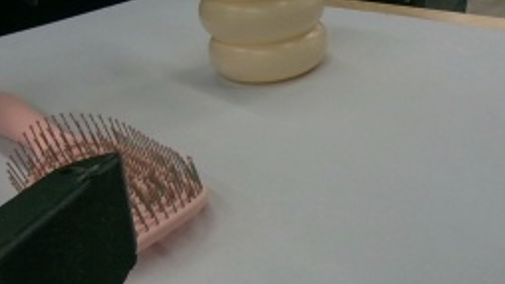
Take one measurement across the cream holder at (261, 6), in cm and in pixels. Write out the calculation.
Actual size ≈ 9.6 cm
Edges: (199, 9), (323, 9)
Size in pixels = 323 - 199 = 124 px
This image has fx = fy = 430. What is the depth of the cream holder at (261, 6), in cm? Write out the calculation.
Distance = focal length × actual size / size in pixels = 430 × 9.6 / 124 = 33.3 cm
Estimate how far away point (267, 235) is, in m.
0.206
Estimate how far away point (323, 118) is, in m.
0.297
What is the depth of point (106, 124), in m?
0.319
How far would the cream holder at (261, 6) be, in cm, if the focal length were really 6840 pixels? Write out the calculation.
Distance = focal length × actual size / size in pixels = 6840 × 9.6 / 124 = 529.5 cm
